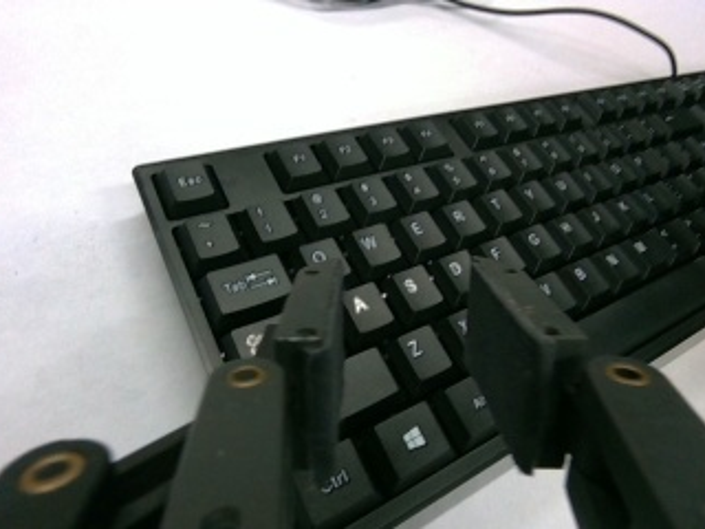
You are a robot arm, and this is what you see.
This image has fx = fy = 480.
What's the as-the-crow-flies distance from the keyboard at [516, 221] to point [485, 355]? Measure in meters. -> 0.104 meters.
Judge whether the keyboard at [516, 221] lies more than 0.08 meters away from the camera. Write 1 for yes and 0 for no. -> 1
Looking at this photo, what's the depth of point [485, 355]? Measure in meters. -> 0.089 meters.
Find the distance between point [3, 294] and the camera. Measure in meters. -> 0.142 meters.
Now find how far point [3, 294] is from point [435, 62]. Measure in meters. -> 0.231 meters.
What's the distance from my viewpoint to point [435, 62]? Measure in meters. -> 0.269 meters.
